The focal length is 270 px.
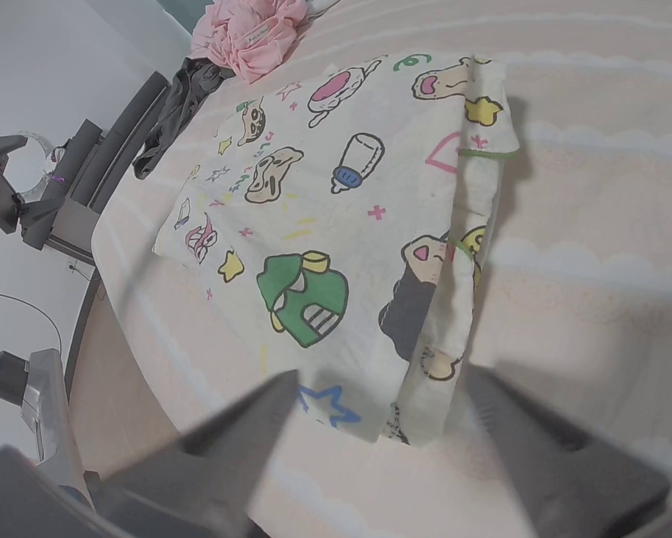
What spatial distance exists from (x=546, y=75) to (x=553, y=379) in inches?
7.38

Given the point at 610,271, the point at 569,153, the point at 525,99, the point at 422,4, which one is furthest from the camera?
the point at 422,4

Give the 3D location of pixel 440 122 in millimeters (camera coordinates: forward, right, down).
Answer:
(106, 46, -66)

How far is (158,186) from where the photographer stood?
0.456 meters

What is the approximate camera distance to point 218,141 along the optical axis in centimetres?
25.5

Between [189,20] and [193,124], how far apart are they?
7.148 feet

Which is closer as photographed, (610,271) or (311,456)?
(610,271)

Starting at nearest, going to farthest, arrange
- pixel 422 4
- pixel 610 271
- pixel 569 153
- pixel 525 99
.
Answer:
pixel 610 271
pixel 569 153
pixel 525 99
pixel 422 4

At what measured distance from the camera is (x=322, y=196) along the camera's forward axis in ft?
0.459

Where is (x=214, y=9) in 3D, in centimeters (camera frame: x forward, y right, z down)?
(38.5, -27.0, -50.7)

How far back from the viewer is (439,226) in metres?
0.101

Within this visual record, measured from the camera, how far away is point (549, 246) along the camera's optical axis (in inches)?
4.06

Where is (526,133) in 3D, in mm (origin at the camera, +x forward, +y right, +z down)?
(122, 110, -78)

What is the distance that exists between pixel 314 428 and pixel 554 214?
0.166m

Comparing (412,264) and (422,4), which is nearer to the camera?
(412,264)

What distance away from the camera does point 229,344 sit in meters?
0.194

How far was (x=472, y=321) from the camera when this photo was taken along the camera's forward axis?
0.105m

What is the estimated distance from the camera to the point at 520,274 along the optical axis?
4.25 inches

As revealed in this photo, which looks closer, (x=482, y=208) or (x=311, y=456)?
(x=482, y=208)

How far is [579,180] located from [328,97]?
155 millimetres

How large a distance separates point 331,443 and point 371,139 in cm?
15.7

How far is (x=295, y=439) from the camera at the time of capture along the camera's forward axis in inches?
5.61

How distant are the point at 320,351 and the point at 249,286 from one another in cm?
5.3
